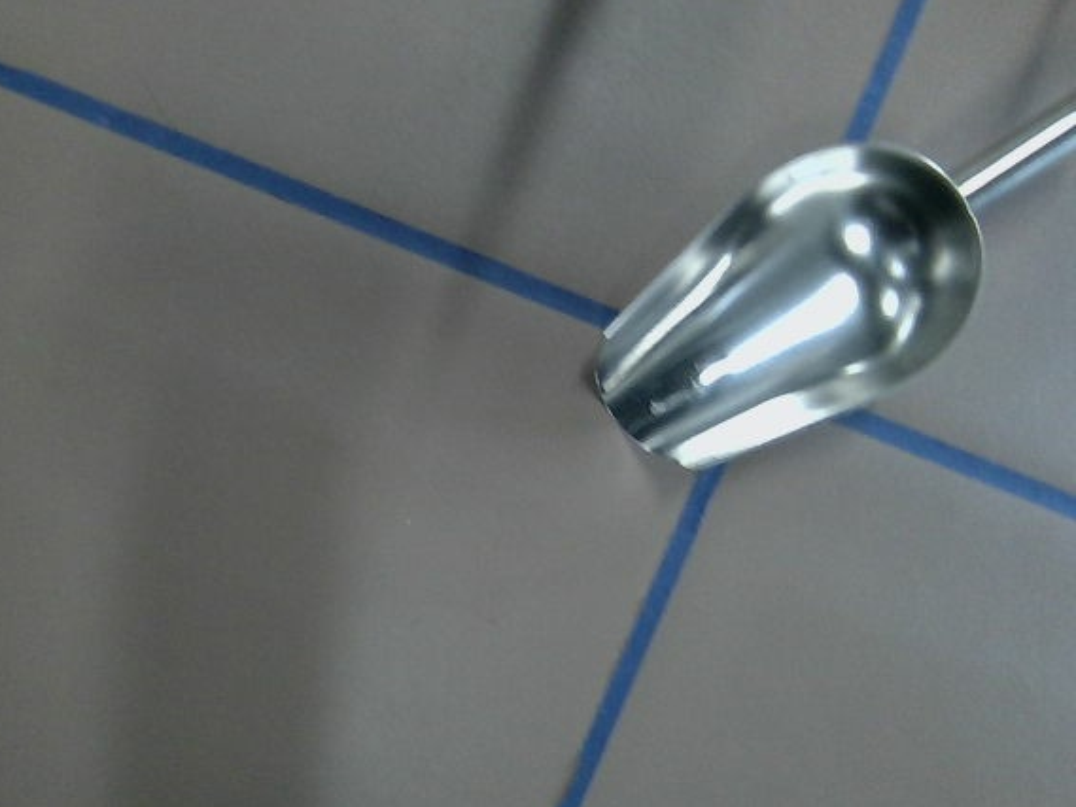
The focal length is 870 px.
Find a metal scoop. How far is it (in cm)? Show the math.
Pixel: (834, 280)
Edges: (781, 168), (922, 365)
Size in pixels = √((922 - 781)² + (365 - 168)²) = 242 px
Physical size ≈ 9.4 cm
Distance = focal length × physical size / size in pixels = 870 × 9.4 / 242 = 33.8 cm
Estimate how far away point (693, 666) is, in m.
0.381
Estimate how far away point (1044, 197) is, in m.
0.372
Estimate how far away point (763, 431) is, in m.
0.351
